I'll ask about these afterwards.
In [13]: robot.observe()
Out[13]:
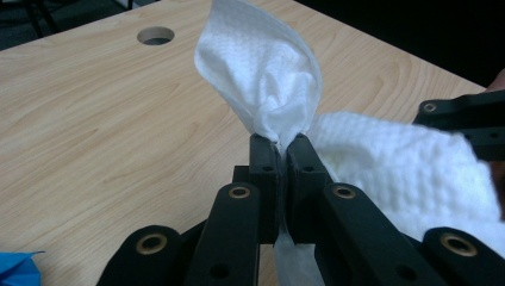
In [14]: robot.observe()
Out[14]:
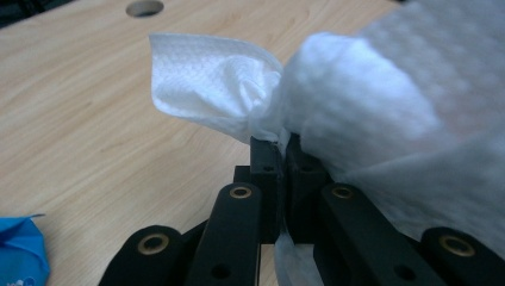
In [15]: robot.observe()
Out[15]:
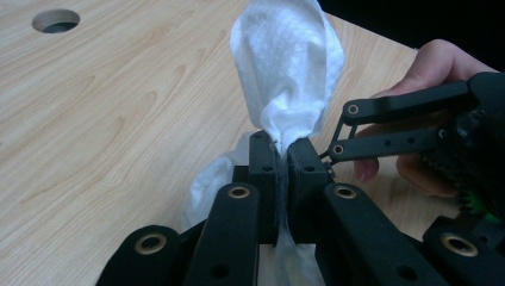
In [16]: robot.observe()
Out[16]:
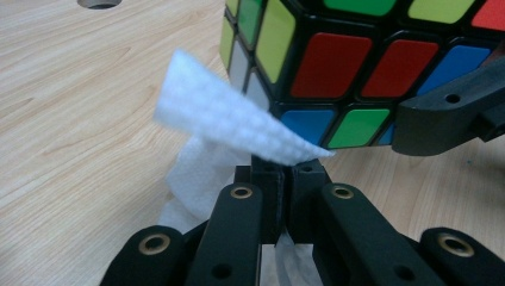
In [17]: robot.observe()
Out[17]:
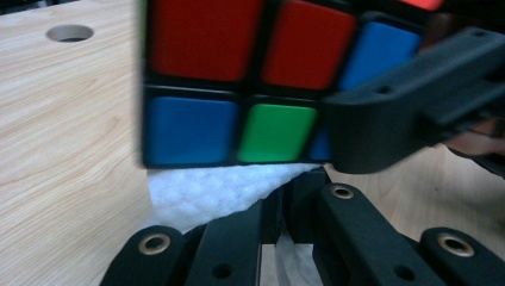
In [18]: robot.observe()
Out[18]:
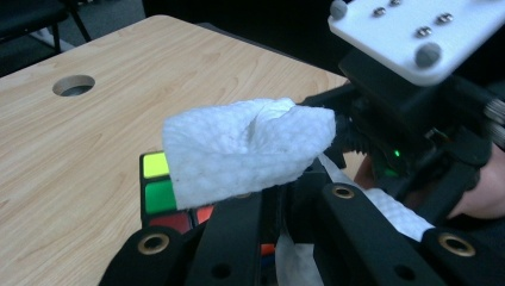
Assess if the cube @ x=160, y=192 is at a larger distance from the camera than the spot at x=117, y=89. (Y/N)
N.
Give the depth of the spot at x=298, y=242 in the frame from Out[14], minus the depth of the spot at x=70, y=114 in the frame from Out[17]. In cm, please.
-13.8
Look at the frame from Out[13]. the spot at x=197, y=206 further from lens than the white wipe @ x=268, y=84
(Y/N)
Y.
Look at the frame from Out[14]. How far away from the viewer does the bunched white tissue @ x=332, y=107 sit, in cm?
7.9
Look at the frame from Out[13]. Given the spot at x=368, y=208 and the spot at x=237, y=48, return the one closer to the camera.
spot at x=368, y=208
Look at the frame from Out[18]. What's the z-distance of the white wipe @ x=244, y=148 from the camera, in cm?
9.0
